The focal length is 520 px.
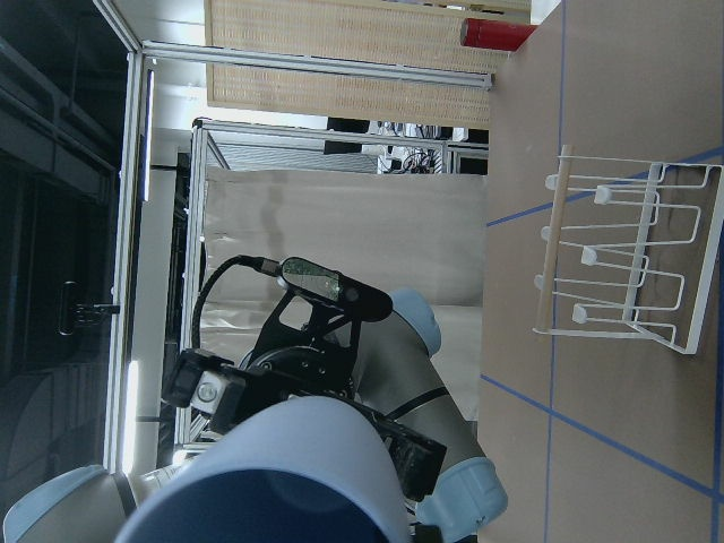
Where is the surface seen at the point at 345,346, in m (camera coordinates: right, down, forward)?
(-0.013, 0.059, 0.401)

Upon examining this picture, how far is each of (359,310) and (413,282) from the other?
4.944ft

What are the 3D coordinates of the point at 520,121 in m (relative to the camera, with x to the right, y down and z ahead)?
(0.366, -0.342, 1.205)

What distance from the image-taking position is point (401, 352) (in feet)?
1.600

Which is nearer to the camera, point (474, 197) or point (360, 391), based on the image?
point (360, 391)

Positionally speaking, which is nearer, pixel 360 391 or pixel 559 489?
pixel 360 391

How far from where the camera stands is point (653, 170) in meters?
0.721

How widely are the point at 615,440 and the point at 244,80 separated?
1509 millimetres

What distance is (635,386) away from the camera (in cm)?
75.3

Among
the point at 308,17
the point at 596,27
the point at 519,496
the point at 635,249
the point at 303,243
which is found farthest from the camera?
the point at 303,243

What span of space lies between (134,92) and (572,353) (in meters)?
1.142

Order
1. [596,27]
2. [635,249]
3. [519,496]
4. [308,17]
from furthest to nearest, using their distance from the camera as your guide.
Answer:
[308,17] → [519,496] → [596,27] → [635,249]

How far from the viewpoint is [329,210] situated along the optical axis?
1905mm

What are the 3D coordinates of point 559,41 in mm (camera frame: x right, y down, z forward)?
(389, -451, 1027)

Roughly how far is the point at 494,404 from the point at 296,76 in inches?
47.32

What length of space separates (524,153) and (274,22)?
956mm

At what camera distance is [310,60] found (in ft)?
4.358

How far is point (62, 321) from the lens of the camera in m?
1.199

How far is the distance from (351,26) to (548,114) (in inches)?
34.51

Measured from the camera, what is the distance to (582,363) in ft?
2.949

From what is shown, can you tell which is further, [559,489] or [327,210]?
[327,210]

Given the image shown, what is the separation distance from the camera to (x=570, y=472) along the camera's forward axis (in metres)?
0.921

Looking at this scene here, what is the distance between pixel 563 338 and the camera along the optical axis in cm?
96.5
